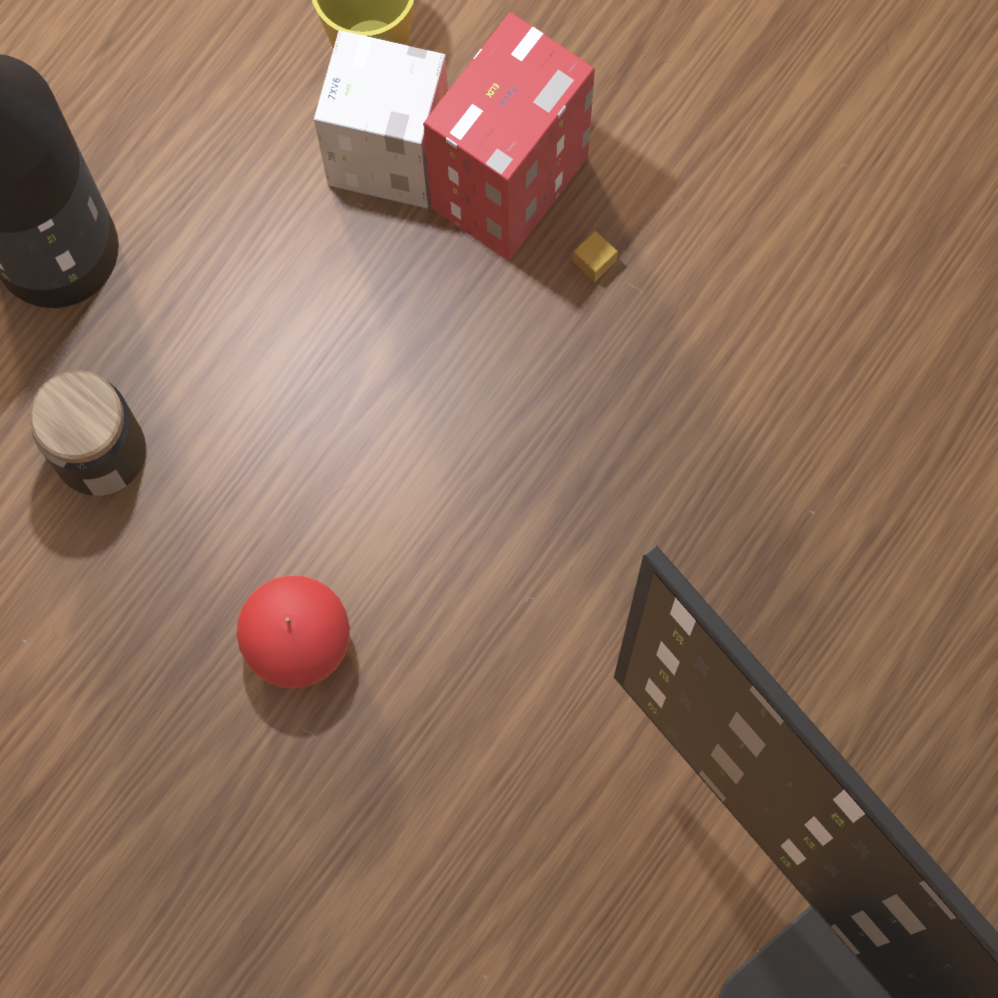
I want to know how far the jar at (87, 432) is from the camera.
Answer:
Maybe 1.57 m.
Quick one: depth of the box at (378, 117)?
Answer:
It's about 1.59 m away.
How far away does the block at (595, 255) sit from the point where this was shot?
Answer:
The camera is 1.67 m from the block at (595, 255).
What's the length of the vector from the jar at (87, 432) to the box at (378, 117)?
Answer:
Straight line: 0.28 m.
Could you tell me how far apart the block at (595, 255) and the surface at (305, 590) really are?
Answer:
Approximately 0.31 m.
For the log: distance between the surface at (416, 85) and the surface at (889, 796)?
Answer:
About 0.56 m apart.
